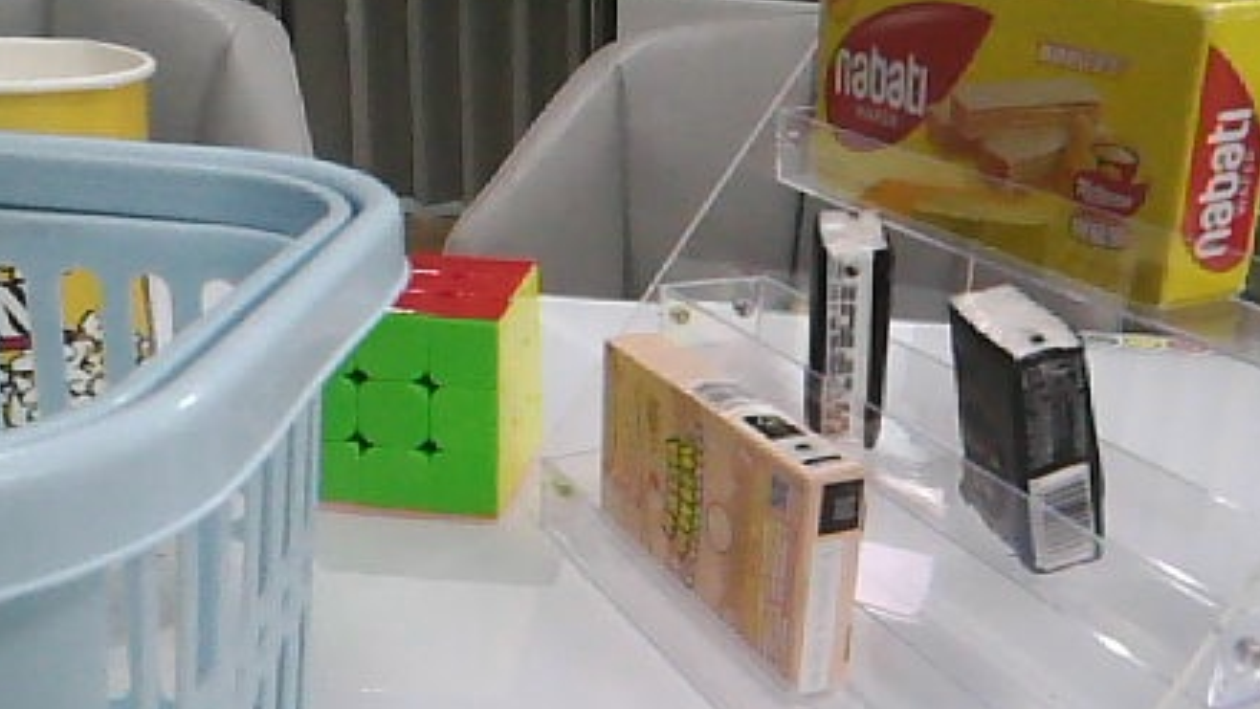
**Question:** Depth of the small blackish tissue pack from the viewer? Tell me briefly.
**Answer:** It's about 0.398 meters away.

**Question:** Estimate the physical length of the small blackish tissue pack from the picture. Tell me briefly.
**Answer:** It's about 0.083 meters long.

